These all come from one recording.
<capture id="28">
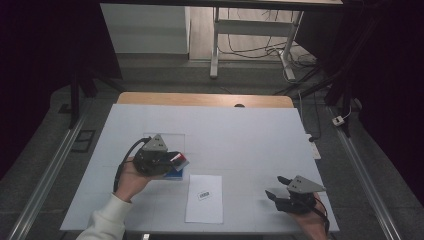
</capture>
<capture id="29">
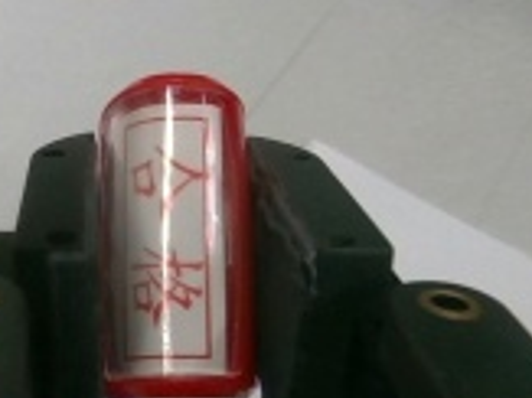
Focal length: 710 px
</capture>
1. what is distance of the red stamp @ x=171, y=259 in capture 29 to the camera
98 millimetres from the camera.
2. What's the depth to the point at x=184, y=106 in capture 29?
That's 104 millimetres.
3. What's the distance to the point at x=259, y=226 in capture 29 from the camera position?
103 millimetres from the camera.
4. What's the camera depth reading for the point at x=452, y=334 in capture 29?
About 78 millimetres from the camera.
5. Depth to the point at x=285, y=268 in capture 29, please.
Roughly 92 millimetres.
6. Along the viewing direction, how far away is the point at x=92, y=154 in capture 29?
Maybe 105 millimetres.
